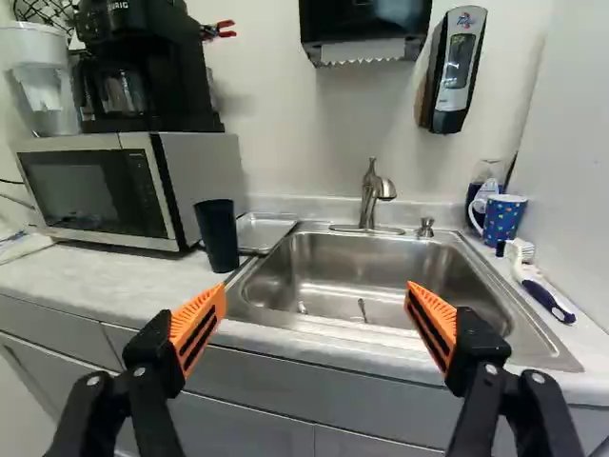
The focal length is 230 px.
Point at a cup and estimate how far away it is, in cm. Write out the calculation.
Pixel: (506, 208)
Opposite edges: (498, 194), (498, 240)
Size in the image = 240 − 194 = 46 px
True size ≈ 12.7 cm
Distance from the camera = focal length × true size ÷ size in the image = 230 × 12.7 ÷ 46 = 63.5 cm
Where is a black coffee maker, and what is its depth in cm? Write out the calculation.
Pixel: (140, 71)
Opposite edges: (73, 66), (204, 65)
Size in the image = √((204 − 73)² + (66 − 65)²) = 131 px
True size ≈ 32.9 cm
Distance from the camera = focal length × true size ÷ size in the image = 230 × 32.9 ÷ 131 = 57.8 cm
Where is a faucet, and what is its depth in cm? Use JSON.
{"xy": [377, 188], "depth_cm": 56.3}
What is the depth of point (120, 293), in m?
0.48
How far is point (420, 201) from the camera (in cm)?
81.2
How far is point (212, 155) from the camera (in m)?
0.69
